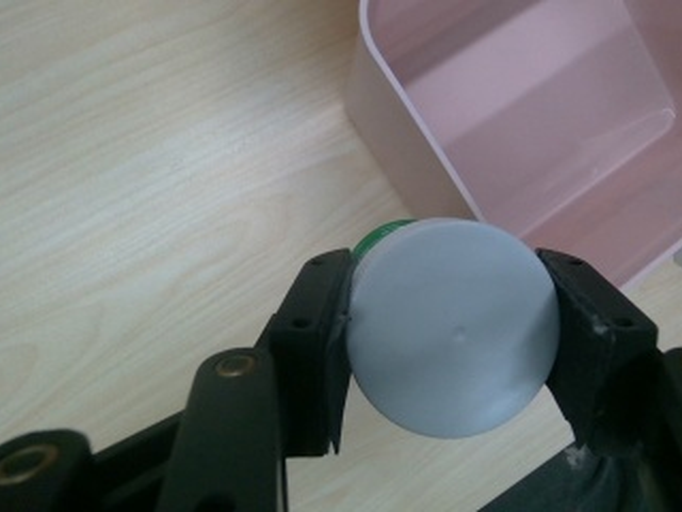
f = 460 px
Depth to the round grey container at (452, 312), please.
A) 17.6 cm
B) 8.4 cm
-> B)
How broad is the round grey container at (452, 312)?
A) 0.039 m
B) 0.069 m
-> A)
